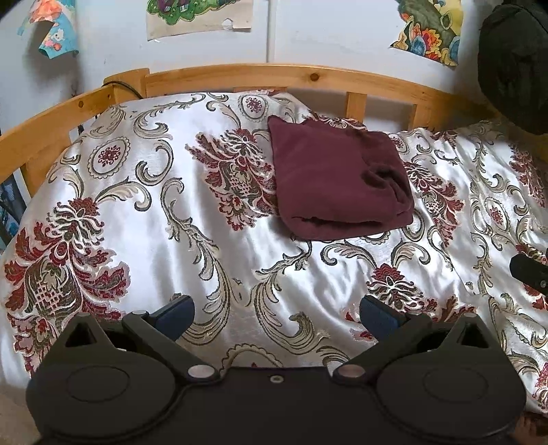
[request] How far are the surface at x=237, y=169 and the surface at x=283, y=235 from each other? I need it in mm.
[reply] around 118 millimetres
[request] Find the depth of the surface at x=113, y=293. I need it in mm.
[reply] around 181 millimetres
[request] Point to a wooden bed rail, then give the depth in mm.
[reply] x=274, y=77, 473 millimetres
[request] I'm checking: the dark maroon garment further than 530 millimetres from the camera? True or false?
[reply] false
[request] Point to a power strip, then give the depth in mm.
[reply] can't see any power strip
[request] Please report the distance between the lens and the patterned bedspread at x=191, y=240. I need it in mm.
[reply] around 253 millimetres
